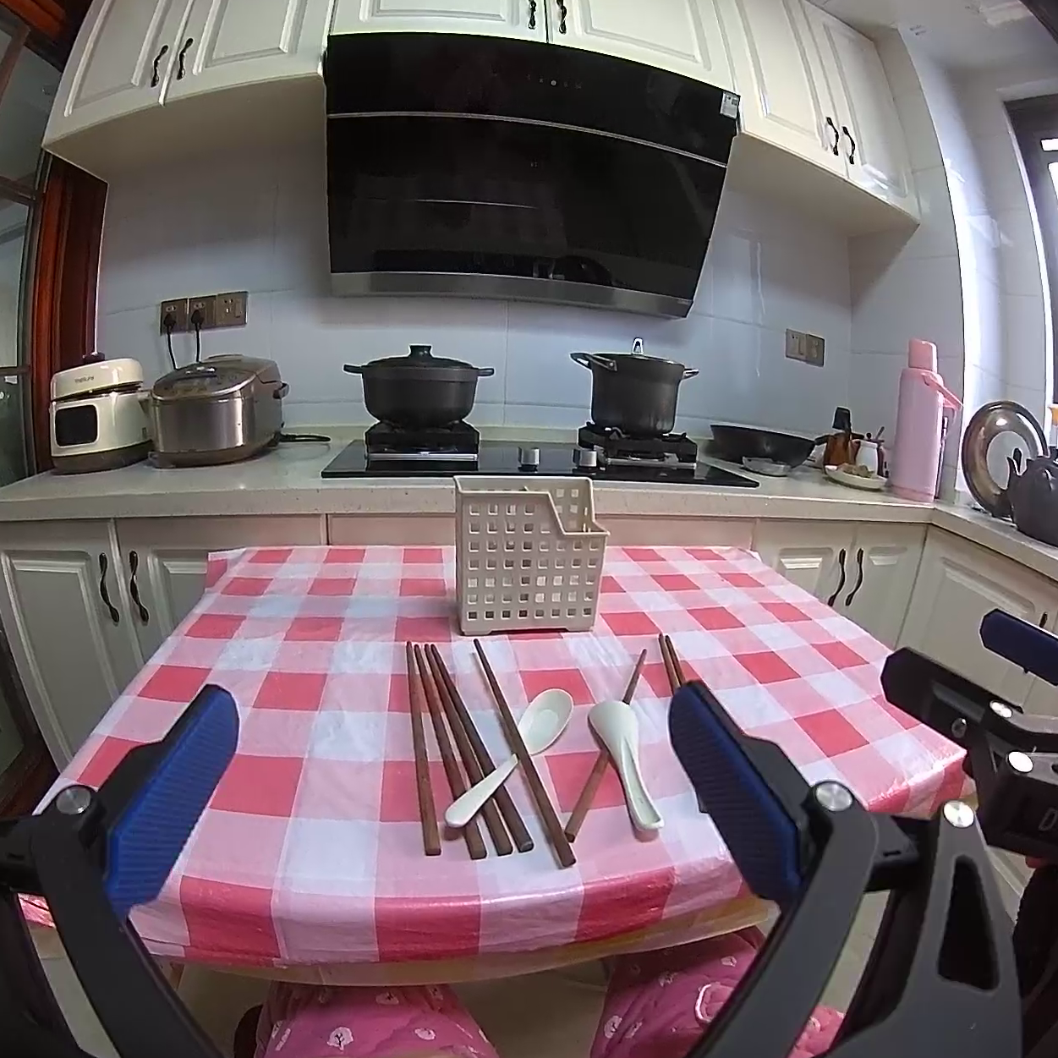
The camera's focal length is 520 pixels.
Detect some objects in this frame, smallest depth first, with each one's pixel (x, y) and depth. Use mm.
- brown wooden chopstick: [431, 835]; 273 mm
- brown wooden chopstick: [499, 835]; 274 mm
- brown wooden chopstick: [548, 814]; 285 mm
- brown wooden chopstick: [511, 815]; 289 mm
- white spoon: [616, 724]; 359 mm
- white spoon: [546, 717]; 379 mm
- beige plastic basket: [529, 555]; 500 mm
- white rice cooker: [99, 421]; 891 mm
- black range hood: [459, 165]; 906 mm
- silver rice cooker: [226, 408]; 918 mm
- black cooking pot: [419, 389]; 938 mm
- black gas stove: [385, 452]; 963 mm
- black cooking pot: [634, 393]; 981 mm
- black frying pan: [734, 444]; 1189 mm

